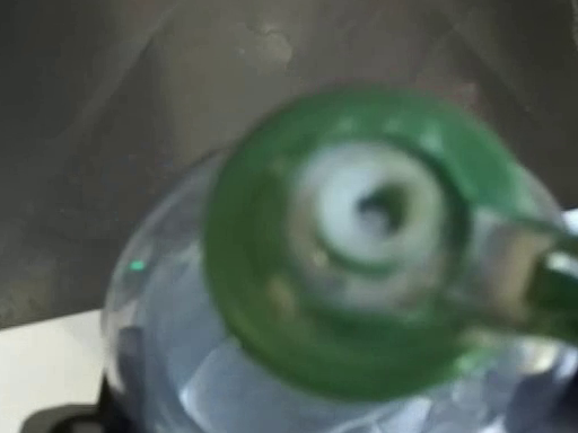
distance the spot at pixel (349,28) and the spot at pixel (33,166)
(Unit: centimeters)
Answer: 20.1 cm
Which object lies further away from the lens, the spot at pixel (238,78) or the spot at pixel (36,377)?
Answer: the spot at pixel (238,78)
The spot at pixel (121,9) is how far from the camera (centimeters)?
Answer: 49.5 cm
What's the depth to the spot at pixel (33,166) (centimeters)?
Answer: 46.9 cm
